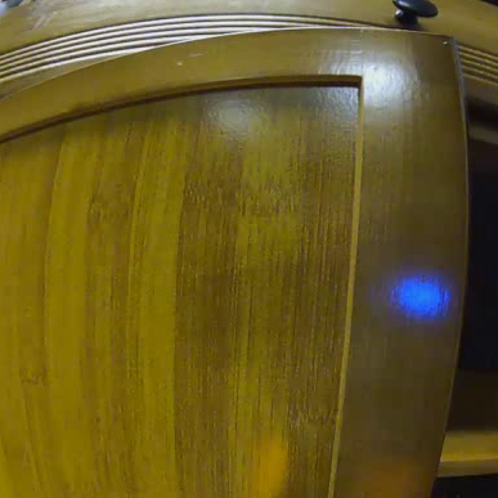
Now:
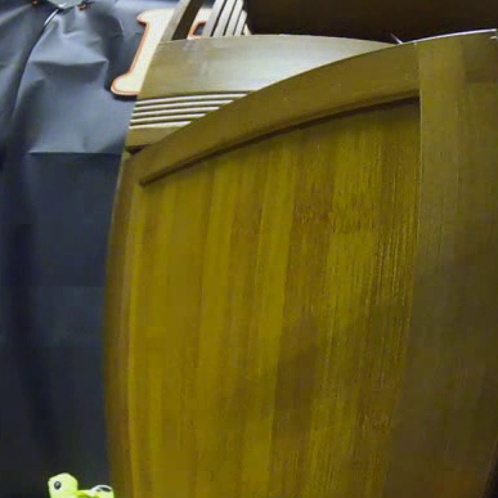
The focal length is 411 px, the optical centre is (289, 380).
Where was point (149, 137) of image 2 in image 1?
out of view
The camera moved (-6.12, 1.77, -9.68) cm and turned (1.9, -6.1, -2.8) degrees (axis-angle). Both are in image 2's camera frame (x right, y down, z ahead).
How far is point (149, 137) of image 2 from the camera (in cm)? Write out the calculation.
Match in image 1: out of view, so can't triangulate
Estimated depth ~ 24.2 cm
